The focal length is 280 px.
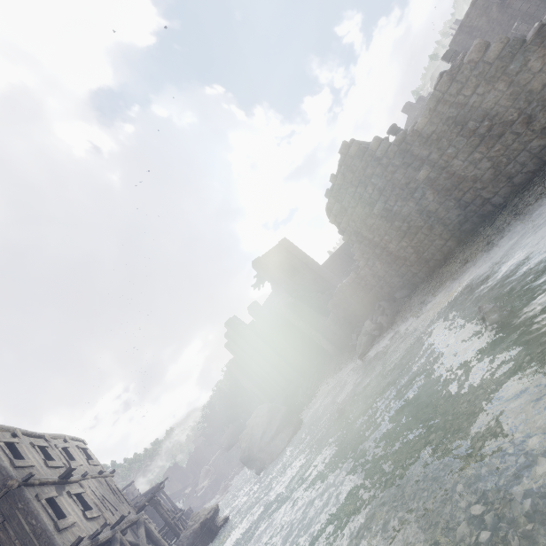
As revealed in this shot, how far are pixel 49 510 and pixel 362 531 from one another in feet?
34.1

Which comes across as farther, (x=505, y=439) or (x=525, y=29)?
(x=525, y=29)

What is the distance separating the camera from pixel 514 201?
1049 cm

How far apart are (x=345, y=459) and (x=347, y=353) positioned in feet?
40.4

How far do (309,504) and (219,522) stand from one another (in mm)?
16637

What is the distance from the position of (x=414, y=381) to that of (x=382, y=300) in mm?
8619

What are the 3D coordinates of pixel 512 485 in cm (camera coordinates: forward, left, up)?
(378, -318, -282)

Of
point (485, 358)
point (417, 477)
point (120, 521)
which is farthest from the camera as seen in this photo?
point (120, 521)

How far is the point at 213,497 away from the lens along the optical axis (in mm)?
37113

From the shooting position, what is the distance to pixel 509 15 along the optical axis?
27359 millimetres

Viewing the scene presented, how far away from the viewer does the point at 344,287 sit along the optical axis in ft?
64.2

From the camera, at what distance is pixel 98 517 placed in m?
12.0

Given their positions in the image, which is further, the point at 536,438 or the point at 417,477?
the point at 417,477

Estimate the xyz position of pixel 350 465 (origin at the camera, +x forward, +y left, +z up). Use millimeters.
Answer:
(9059, -2480, -6179)

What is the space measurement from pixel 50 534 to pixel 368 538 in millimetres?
9765

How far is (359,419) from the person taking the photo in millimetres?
11544

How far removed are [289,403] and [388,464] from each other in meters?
27.5

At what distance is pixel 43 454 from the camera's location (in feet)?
41.8

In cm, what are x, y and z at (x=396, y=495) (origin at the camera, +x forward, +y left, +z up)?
(589, -257, -462)

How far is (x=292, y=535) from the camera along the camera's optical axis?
890 centimetres

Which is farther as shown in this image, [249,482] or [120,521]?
[249,482]

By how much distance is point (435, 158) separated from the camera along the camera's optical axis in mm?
11790

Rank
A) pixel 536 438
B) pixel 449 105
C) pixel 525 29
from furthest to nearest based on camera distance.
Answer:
pixel 525 29
pixel 449 105
pixel 536 438
